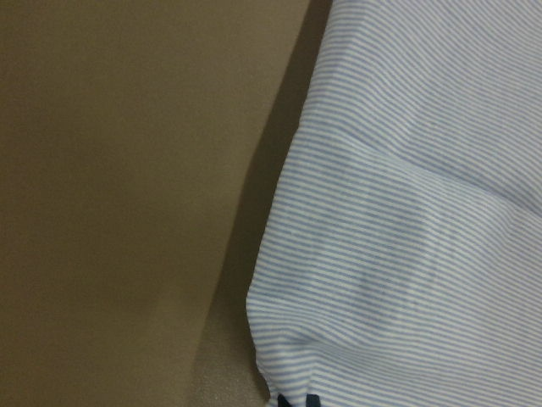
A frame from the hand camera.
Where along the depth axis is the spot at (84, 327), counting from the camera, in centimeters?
15.1

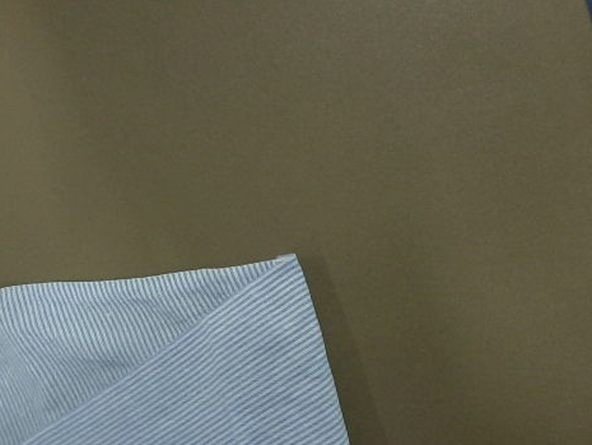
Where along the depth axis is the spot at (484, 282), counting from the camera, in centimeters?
24.4

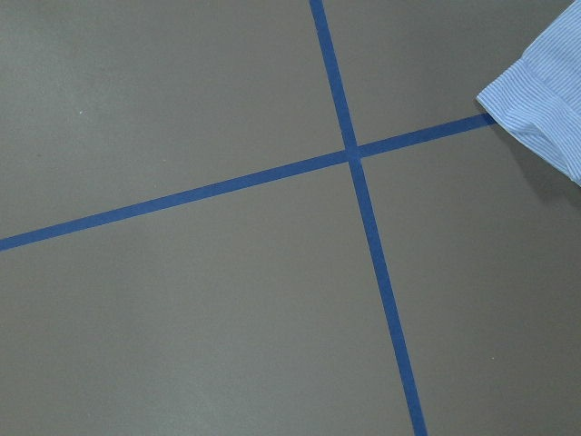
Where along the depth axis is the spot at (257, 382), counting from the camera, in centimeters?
35.2

